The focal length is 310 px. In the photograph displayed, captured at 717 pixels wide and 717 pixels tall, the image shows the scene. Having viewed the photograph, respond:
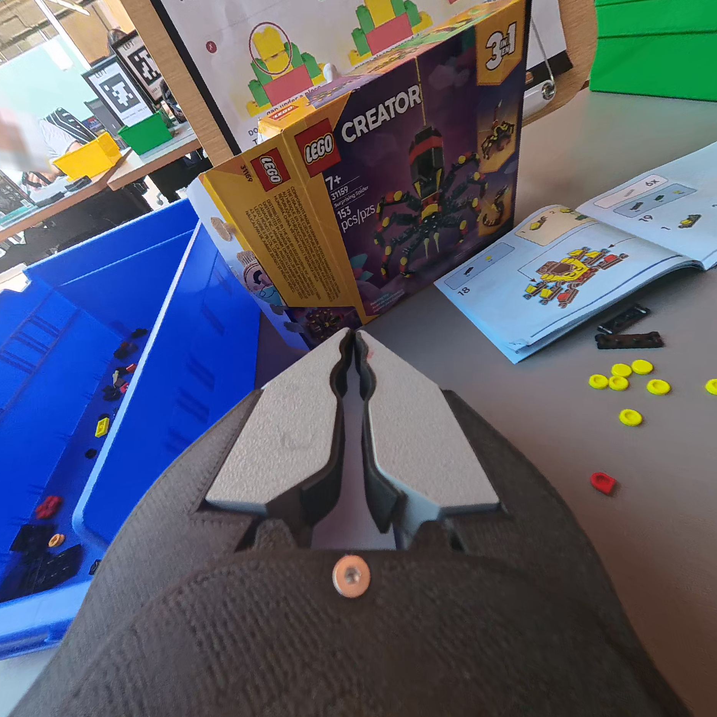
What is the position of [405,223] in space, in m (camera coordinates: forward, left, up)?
(0.213, -0.032, 0.093)

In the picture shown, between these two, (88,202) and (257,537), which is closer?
(257,537)

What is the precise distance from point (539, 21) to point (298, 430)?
14.86 inches

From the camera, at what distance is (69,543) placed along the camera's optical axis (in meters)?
0.206

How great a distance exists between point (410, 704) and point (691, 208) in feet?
1.072

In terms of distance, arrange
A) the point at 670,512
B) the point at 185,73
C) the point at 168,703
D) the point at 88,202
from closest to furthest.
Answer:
the point at 168,703, the point at 670,512, the point at 185,73, the point at 88,202

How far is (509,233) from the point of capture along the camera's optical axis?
250 mm

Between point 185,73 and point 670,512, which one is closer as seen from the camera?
point 670,512

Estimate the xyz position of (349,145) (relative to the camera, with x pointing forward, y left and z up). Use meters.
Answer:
(0.168, 0.005, 0.115)

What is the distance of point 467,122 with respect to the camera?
0.191 metres

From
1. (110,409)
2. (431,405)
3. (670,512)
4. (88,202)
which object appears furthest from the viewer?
(88,202)

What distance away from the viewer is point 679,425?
0.145 meters

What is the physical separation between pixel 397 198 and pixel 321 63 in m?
0.135

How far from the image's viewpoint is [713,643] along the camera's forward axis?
0.342 feet

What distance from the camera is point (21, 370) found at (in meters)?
0.260

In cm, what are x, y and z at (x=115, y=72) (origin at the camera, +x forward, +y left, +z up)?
(188.5, 148.5, 175.0)

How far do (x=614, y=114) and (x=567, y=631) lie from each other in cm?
49.3

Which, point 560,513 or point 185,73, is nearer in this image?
point 560,513

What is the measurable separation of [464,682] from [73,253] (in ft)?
1.336

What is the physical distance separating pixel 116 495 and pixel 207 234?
0.188 metres

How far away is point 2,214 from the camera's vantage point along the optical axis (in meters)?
1.436

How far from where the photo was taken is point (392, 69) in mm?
158

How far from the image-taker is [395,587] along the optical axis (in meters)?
0.048
